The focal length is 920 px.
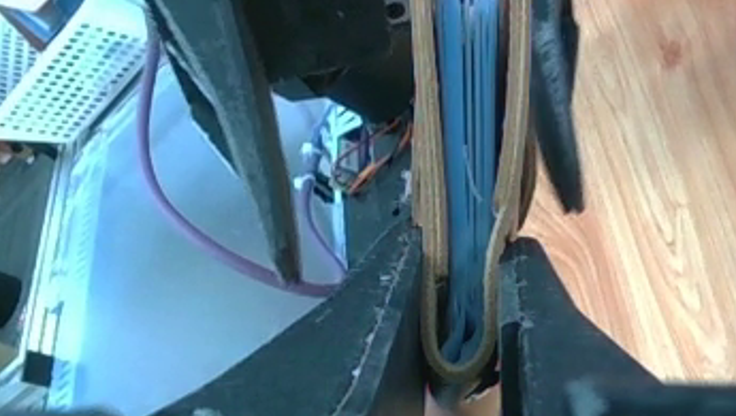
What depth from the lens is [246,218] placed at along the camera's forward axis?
0.705 metres

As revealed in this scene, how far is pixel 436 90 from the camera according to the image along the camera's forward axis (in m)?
0.139

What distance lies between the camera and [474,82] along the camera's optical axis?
0.140 m

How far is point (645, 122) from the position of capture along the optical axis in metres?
0.433

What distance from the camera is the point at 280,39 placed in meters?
0.249

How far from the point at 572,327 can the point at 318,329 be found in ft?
0.090

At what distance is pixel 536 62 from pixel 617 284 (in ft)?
0.769

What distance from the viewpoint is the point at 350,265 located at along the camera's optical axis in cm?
57.8

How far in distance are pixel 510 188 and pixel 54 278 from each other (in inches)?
34.86

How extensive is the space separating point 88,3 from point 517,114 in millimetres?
828

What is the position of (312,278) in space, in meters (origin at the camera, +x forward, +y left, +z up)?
(0.599, 0.032, -0.044)

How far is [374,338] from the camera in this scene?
0.099 m

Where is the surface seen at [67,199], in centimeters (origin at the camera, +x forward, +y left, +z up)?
(101.7, 31.0, 1.1)

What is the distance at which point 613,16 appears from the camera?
0.478m

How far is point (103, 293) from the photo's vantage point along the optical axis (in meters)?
0.855

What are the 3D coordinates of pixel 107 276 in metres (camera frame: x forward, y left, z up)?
(0.866, 0.227, -0.059)
